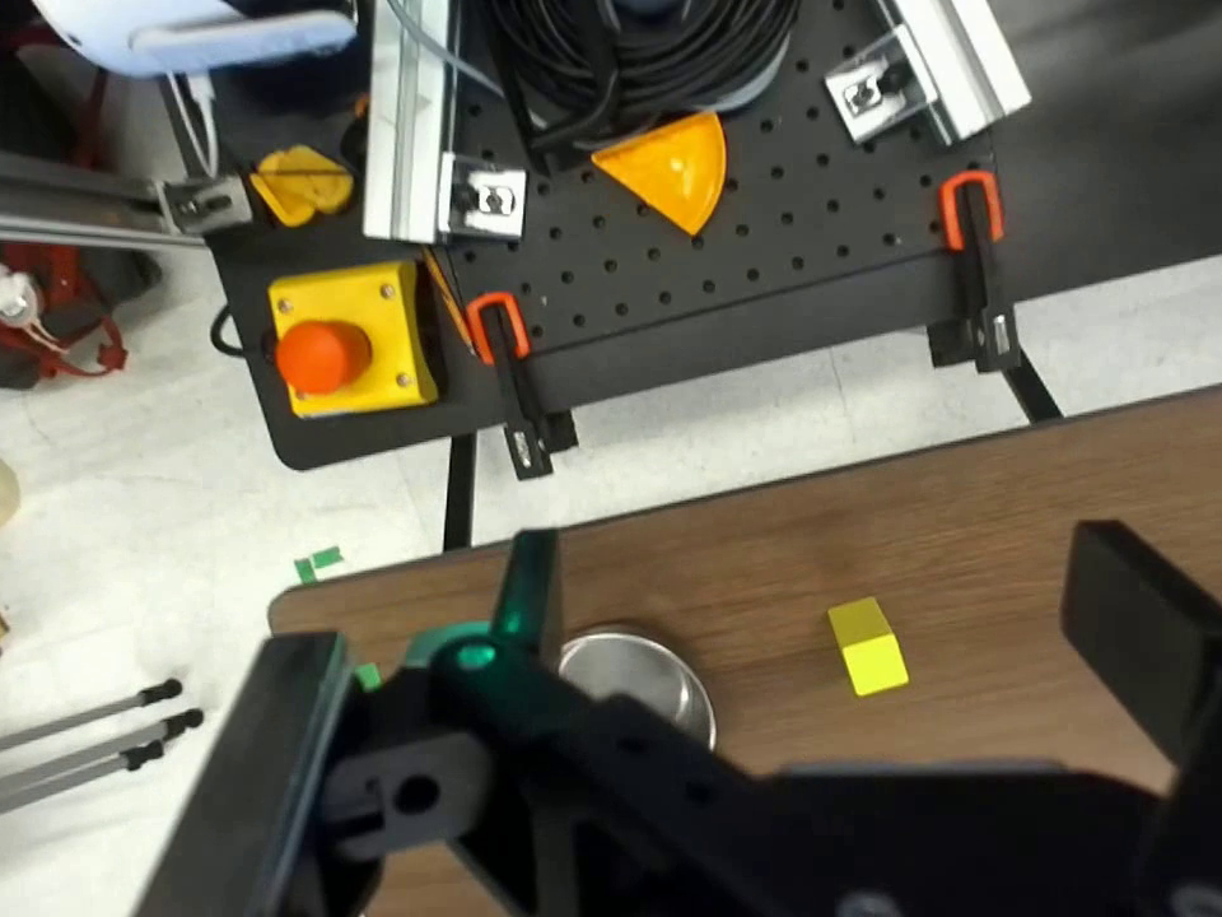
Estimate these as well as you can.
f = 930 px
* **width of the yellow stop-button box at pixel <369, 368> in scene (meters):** 0.073
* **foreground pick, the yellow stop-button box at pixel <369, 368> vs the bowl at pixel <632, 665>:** yellow stop-button box
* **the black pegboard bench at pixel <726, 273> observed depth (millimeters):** 519
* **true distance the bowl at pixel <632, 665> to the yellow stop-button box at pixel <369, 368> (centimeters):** 24.2
